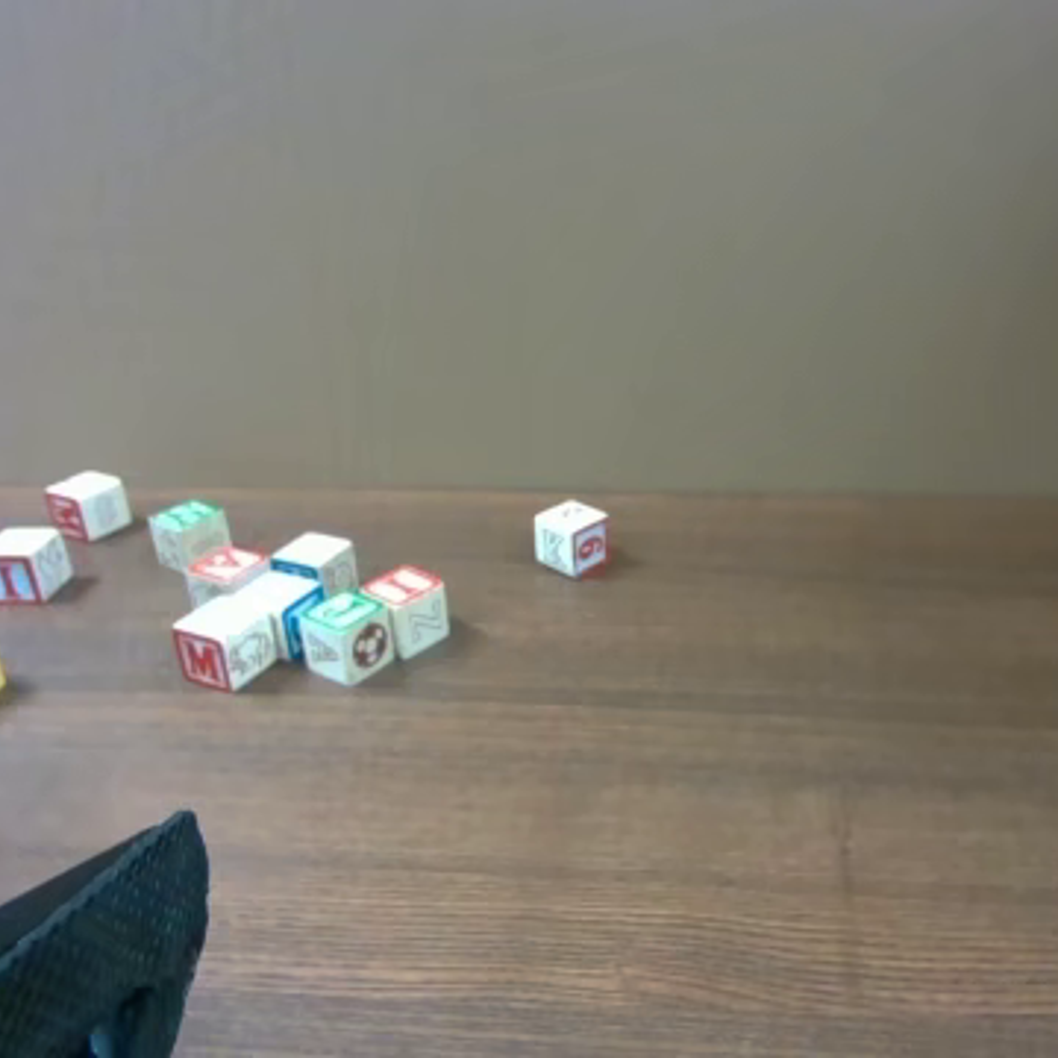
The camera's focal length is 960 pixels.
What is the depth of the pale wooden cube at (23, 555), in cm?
51.8
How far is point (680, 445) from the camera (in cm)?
63.4
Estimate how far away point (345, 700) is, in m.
0.428
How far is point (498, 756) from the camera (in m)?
0.395
